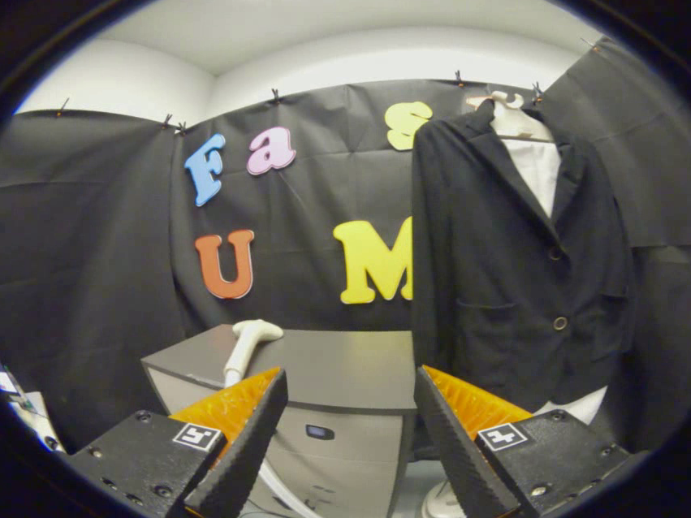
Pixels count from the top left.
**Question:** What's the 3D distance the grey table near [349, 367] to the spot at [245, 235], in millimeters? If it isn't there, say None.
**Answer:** In the real scene, the grey table near [349, 367] and the spot at [245, 235] are separated by 737 millimeters, point to point.

